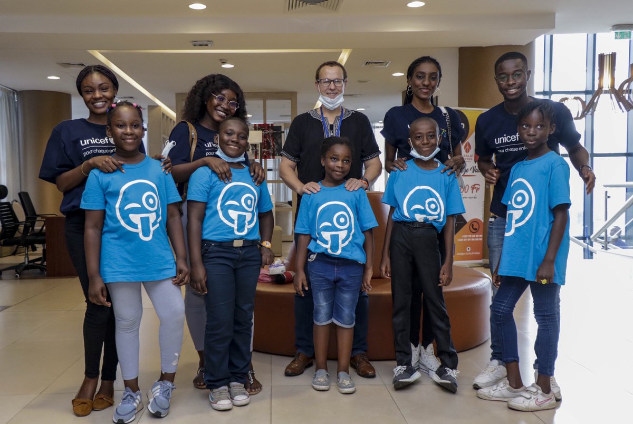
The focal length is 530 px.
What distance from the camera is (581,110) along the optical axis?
283 inches

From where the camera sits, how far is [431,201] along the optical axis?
2498 millimetres

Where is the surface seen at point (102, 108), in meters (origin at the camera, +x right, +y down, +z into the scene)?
(-0.92, -0.44, 2.29)

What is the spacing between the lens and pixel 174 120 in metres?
13.7

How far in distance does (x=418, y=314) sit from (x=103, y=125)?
5.67 feet

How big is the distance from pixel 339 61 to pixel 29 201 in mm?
5496

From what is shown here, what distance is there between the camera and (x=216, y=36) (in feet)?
19.4

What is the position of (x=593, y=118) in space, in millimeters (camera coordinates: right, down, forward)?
(5277, -1772, 10117)

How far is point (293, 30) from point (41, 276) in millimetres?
4208

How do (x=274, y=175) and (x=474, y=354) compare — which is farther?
(x=274, y=175)

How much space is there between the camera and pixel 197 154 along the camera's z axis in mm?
2447

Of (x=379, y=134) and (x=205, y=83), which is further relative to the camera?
(x=379, y=134)

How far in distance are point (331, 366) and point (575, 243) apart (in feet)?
25.9

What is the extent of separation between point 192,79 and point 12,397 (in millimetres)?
7256

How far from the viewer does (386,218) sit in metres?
3.56

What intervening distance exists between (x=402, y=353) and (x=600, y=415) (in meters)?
0.88

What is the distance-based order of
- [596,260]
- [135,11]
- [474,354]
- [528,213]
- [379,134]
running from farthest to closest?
[379,134]
[596,260]
[135,11]
[474,354]
[528,213]

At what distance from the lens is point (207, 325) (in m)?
2.35

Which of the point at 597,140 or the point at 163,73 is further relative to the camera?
the point at 597,140

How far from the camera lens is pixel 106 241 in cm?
216

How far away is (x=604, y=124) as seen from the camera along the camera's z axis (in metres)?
10.1

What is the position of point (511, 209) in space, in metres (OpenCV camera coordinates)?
(0.88, -0.01, 2.39)

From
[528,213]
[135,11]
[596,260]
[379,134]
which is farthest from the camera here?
[379,134]
